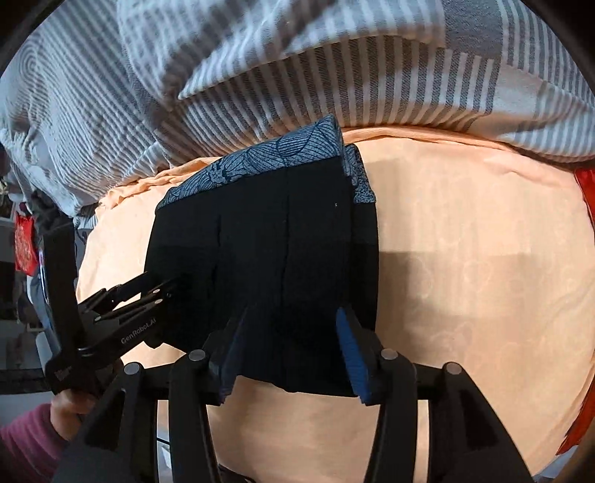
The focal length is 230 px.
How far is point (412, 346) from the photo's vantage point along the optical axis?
16.2cm

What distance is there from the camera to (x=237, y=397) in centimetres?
21.2

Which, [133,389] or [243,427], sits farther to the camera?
[243,427]

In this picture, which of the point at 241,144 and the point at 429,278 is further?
the point at 241,144

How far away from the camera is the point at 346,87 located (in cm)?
16.0

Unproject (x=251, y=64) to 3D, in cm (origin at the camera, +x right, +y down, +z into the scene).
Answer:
(-3.0, -14.4, 12.5)

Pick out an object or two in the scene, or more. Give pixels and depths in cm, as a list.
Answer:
- striped grey-white blanket (260, 74): 15.3 cm
- peach patterned bedsheet (465, 268): 15.5 cm

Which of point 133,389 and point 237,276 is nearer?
point 133,389

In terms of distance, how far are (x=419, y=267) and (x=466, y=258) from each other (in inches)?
1.84

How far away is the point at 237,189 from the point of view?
18.0 cm

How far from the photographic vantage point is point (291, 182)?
0.503 feet

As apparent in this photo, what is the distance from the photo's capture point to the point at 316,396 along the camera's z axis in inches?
7.18

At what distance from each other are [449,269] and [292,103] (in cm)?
21.2

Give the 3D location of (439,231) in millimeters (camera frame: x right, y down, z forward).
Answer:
(130, -22, 170)

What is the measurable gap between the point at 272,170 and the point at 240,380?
0.684ft

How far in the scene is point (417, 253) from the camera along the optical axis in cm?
17.5

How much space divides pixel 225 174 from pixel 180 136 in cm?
13.9

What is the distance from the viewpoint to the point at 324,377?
135 mm
